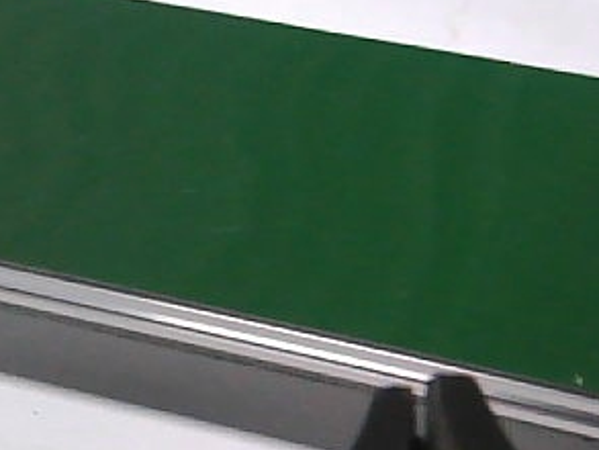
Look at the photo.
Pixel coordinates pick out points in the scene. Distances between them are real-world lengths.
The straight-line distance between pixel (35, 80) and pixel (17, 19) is 4.3 cm.
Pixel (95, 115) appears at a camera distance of 39.5 cm.
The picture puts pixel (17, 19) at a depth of 44.0 cm.
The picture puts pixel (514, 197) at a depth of 34.9 cm.
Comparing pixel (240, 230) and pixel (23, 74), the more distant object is pixel (23, 74).
